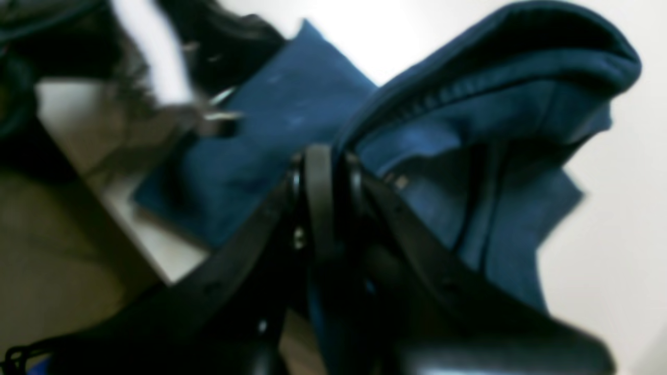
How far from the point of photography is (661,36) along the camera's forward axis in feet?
0.792

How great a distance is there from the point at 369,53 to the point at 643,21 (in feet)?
0.807

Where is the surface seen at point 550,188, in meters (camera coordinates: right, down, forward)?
(0.165, 0.001, 0.217)

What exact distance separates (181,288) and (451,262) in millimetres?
56

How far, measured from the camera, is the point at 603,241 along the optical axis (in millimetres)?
251

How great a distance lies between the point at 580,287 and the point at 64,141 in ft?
1.347

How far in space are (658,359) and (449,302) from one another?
41.6cm

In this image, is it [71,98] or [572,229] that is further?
[572,229]

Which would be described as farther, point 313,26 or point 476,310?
point 313,26

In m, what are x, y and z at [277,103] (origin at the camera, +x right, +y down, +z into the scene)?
(-0.035, -0.052, 0.177)

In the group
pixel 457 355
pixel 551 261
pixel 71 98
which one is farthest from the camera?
pixel 551 261

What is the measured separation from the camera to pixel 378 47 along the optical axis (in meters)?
0.202

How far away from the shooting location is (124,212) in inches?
7.20

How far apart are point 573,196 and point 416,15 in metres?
0.196

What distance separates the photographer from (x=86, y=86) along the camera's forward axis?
171mm

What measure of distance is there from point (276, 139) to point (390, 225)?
0.119 metres

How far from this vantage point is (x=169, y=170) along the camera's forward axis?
0.174 metres

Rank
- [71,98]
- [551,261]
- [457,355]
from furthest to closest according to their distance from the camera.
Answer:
[551,261]
[71,98]
[457,355]

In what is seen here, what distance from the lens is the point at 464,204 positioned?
0.206 meters

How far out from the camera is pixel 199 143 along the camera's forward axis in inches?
6.81

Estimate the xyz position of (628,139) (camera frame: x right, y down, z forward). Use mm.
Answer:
(256, -42, 245)

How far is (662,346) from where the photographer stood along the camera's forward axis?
0.921 ft
